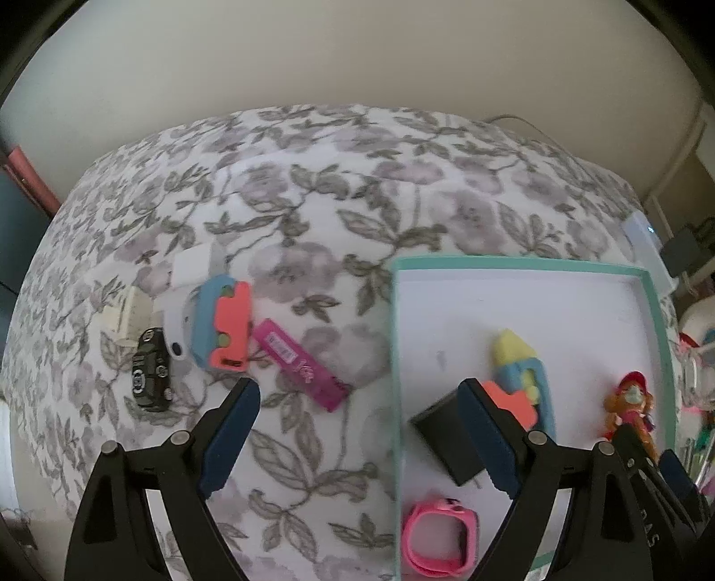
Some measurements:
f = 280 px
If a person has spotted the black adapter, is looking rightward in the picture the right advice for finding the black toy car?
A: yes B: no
B
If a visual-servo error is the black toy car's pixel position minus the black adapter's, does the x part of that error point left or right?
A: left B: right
A
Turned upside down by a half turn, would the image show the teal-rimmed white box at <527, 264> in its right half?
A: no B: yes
A
